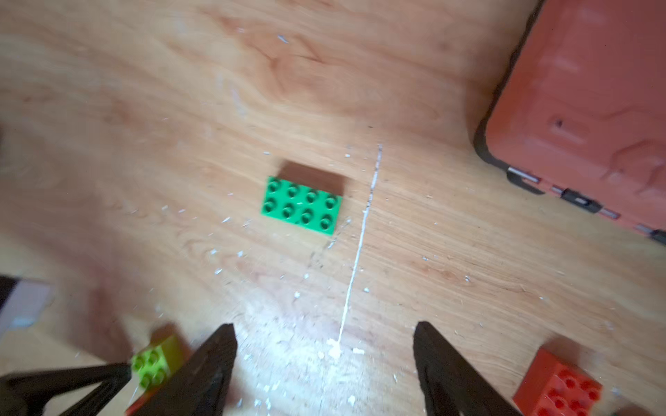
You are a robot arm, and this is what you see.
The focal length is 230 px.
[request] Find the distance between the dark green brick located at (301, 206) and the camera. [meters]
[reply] ~0.191 meters
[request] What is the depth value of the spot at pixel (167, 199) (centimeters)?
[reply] ~23.0 centimeters
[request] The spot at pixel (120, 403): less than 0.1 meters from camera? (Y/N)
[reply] N
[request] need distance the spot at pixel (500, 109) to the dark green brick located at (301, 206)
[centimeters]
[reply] ~15.3 centimeters
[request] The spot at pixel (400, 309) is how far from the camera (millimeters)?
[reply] ~203 millimeters
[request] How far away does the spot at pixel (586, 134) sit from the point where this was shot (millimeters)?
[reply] ~130 millimeters
